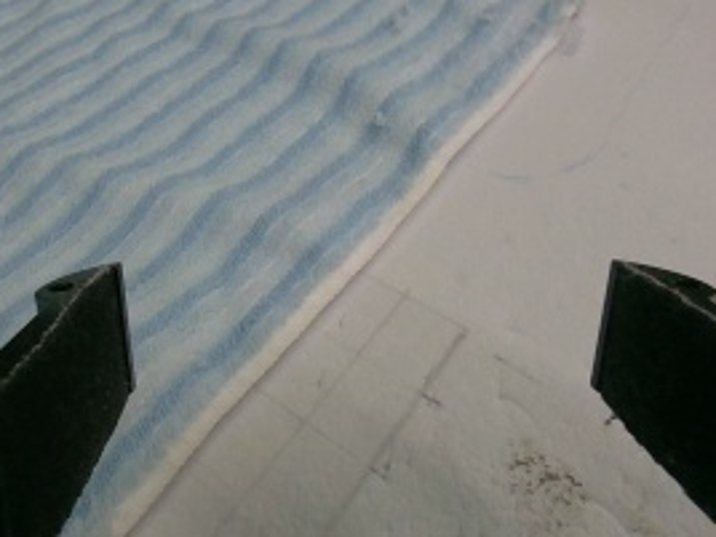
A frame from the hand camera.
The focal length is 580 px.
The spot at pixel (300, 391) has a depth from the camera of 6 in.
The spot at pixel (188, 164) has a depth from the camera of 8 in.
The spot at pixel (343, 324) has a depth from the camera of 6 in.
